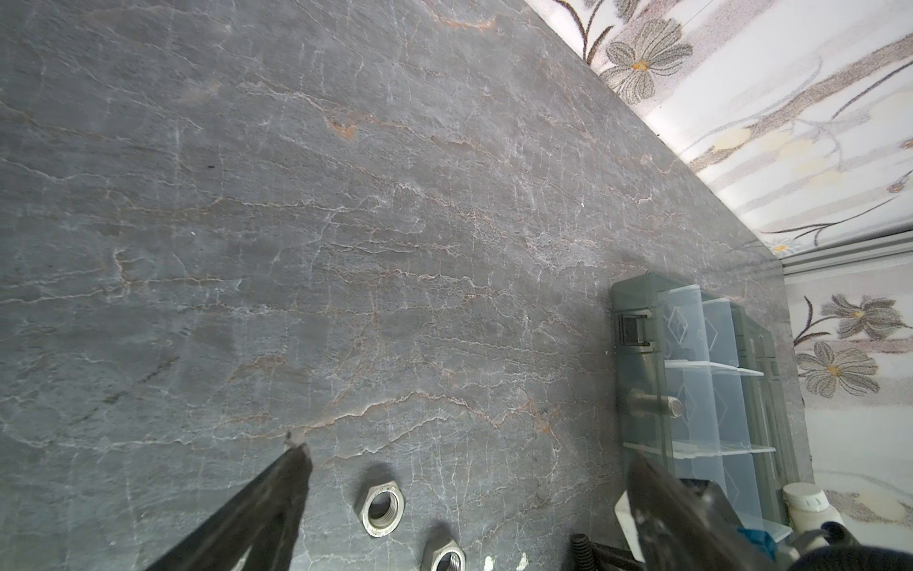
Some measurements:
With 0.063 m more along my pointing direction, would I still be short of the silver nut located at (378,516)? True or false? false
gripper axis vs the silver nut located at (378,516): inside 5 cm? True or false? false
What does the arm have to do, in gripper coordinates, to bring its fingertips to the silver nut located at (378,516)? left by 0.048 m, down by 0.103 m, forward by 0.042 m
